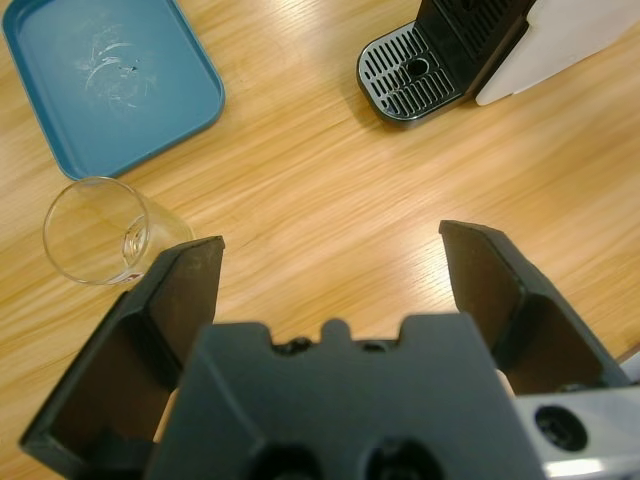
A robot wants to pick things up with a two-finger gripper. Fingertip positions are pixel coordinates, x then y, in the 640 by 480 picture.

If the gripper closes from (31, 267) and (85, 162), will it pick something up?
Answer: No

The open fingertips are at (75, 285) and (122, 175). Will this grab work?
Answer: Yes

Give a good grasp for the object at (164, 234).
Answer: [[87, 291], [121, 176]]

